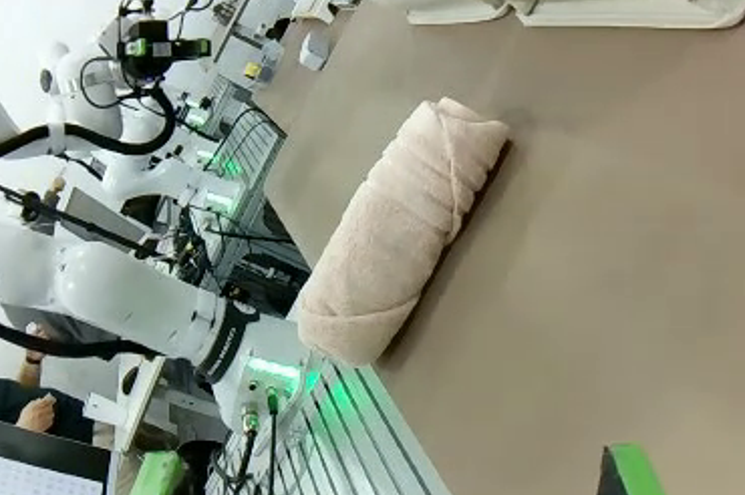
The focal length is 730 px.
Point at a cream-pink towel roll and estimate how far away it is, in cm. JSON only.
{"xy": [403, 214], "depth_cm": 53.5}
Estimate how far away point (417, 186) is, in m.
0.533
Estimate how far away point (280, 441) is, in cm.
104.7
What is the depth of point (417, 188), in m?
0.533
